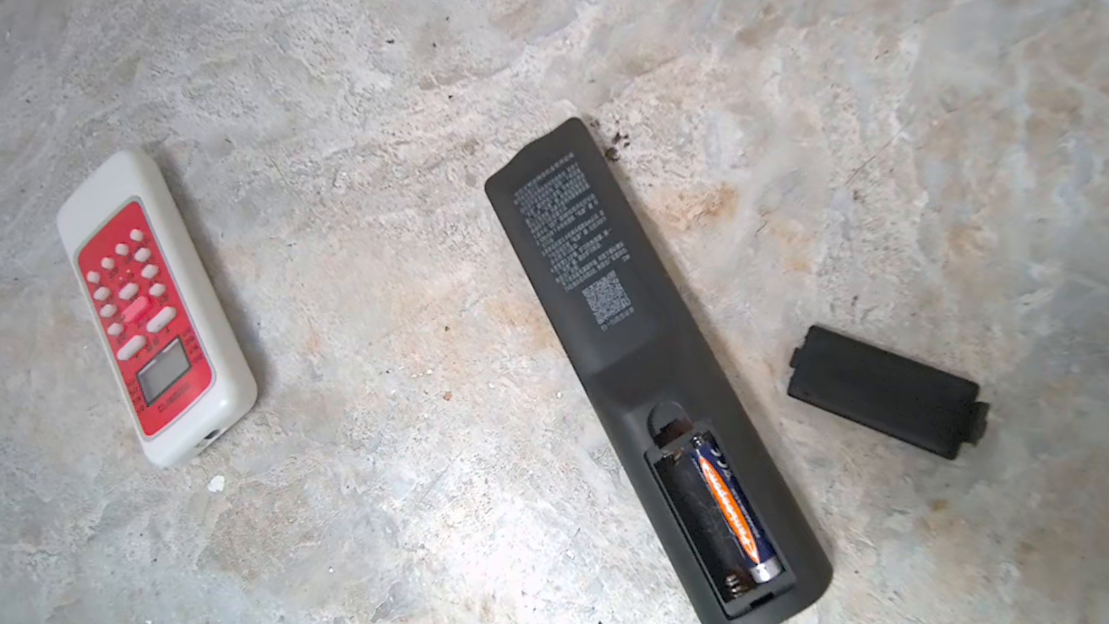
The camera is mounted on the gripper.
Prompt: What would the red-and-white remote measure tip to tip?
[A] 28.3cm
[B] 6.4cm
[C] 3.1cm
[D] 13.5cm
Response: D

Prompt: Can I get the width of the red-and-white remote?
[A] 5.5cm
[B] 2.9cm
Response: A

